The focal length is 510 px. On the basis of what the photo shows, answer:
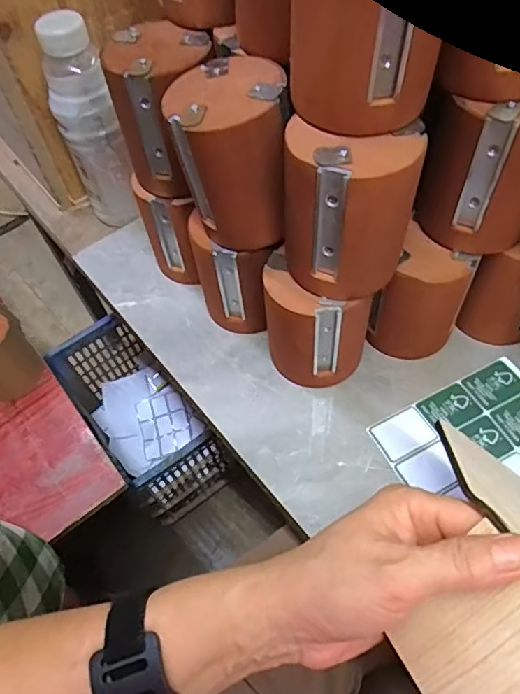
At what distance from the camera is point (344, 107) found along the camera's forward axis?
26.9 cm

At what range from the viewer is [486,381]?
0.415 metres

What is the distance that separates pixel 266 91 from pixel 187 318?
22.3 cm

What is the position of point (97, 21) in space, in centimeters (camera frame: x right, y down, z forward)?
(-14.9, -29.7, 46.8)

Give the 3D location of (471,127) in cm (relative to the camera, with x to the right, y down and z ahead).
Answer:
(12.2, -12.7, 29.6)

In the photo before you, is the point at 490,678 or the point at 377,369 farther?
the point at 377,369

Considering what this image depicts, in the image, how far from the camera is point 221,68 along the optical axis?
328 millimetres

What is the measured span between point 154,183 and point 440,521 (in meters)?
0.321

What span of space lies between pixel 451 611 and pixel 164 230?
354 millimetres

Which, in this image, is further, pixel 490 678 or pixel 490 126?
pixel 490 126

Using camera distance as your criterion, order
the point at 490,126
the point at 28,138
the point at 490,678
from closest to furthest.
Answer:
the point at 490,678 < the point at 490,126 < the point at 28,138

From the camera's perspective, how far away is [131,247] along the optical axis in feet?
1.751

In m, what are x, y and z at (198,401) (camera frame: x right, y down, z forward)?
(-0.051, 0.045, 0.426)

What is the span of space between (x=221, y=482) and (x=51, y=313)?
685mm

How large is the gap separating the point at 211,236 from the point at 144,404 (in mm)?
782

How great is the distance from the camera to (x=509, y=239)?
13.88 inches

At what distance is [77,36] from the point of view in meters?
0.420

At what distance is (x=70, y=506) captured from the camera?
2.113 feet

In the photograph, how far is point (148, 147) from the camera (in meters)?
0.388

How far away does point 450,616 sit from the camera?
9.81 inches

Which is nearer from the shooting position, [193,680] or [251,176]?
[193,680]

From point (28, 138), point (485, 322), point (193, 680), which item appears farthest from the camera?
point (28, 138)

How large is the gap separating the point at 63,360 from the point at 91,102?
656mm
